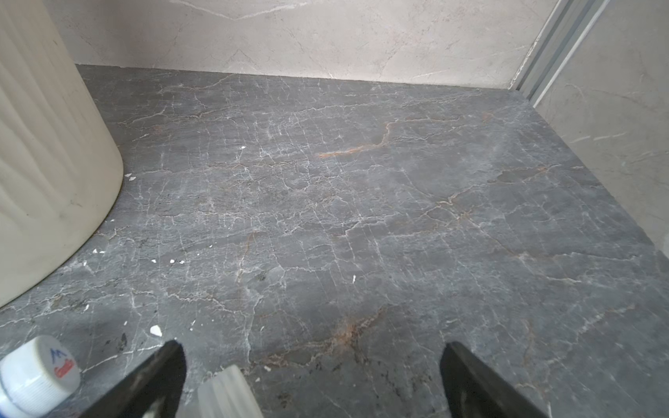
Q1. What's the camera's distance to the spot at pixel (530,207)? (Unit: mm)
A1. Its depth is about 260mm.

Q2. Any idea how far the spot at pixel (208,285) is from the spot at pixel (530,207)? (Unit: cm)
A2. Around 29cm, point to point.

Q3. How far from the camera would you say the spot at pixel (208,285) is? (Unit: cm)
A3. It's roughly 18cm from the lens.

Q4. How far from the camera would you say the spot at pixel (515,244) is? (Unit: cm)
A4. Close to 23cm.

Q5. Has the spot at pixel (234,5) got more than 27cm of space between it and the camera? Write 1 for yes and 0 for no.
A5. 1

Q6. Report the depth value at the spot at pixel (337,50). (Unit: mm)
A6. Roughly 388mm.

